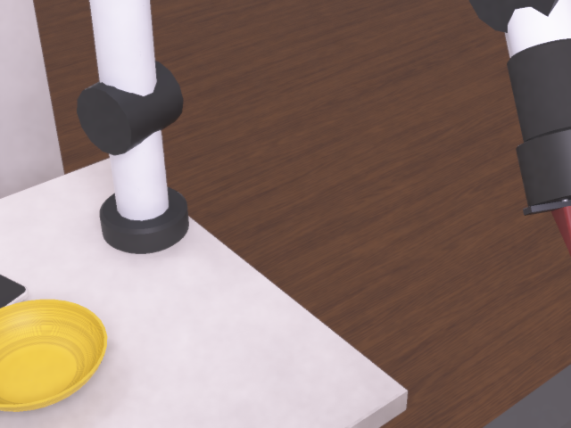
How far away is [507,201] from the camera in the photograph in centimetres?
269.9

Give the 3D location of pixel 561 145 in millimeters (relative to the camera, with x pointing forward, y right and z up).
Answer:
(715, 222, 55)

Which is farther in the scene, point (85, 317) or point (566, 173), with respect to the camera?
point (85, 317)

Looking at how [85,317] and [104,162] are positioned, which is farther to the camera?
[104,162]

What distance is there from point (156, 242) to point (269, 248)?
1.51m

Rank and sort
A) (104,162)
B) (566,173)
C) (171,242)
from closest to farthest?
(566,173), (171,242), (104,162)

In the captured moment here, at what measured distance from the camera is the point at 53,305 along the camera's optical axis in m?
0.90

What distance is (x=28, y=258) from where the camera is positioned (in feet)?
3.33

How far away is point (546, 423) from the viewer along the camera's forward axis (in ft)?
1.21

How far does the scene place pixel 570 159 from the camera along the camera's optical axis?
2.336 feet

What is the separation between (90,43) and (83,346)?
3.02 metres

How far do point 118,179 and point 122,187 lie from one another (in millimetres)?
10

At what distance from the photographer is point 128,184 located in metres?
0.99

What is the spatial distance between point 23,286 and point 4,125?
43.2 cm

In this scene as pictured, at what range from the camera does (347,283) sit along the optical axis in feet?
7.83

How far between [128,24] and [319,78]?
2.57 metres

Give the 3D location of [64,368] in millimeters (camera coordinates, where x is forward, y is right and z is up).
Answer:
(863, -214, -150)

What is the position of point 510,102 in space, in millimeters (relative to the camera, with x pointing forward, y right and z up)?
(3232, 819, 407)

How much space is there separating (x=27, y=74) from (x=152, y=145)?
425mm

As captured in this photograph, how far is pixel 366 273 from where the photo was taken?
2.42 m

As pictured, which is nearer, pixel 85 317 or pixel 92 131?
pixel 85 317

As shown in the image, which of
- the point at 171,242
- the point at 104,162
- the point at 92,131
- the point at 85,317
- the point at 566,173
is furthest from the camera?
the point at 104,162

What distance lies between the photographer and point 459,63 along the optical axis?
3503 millimetres
